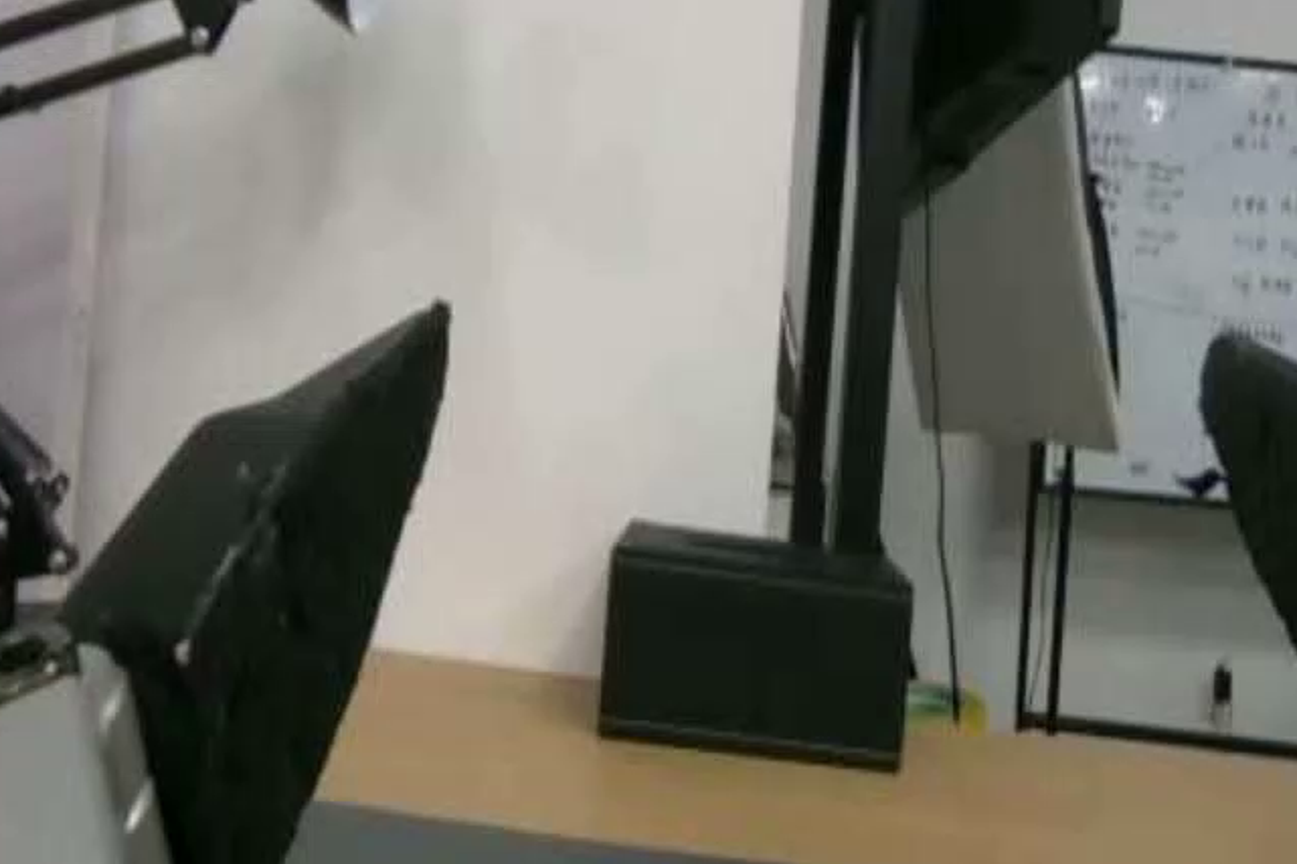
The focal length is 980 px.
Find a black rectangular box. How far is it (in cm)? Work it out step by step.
Position in the image: (749, 644)
Opposite edges: (608, 627), (907, 663)
Size in pixels = sqrt((907 - 608)^2 + (663 - 627)^2) = 301 px
Real size ≈ 19.7 cm
Distance from the camera = focal length * real size / size in pixels = 980 * 19.7 / 301 = 64.1 cm
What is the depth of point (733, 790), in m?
0.590
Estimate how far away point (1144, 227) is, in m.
2.782
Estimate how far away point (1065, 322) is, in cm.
180.0
